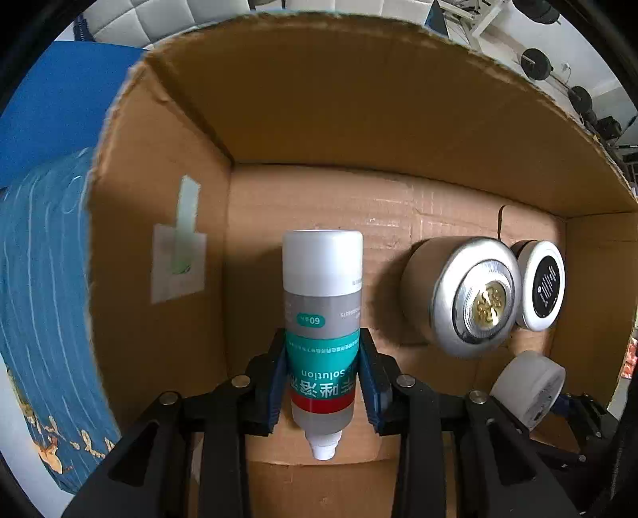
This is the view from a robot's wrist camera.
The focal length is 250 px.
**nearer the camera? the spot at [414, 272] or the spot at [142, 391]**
The spot at [142, 391]

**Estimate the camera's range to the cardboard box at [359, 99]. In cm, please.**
Approximately 7.6 centimetres

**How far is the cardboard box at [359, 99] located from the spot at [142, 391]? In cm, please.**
Approximately 13.5 centimetres

